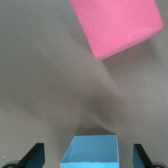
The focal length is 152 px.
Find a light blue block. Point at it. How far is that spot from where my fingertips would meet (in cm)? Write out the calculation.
Where the fingertips would meet: at (88, 152), depth ≈ 16.4 cm
Light blue block: at (91, 161), depth ≈ 15.2 cm
Ahead = object depth - fingertip depth = 15.2 - 16.4 = -1.2 cm
Right of the fingertips ≈ 0.3 cm
Down from the fingertips ≈ 0.5 cm
Total distance = √(ahead² + right² + down²) = √((-1.2)² + 0.3² + 0.5²) = 1.3 cm
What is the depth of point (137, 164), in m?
0.13
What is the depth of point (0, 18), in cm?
18.9
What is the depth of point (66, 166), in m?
0.15
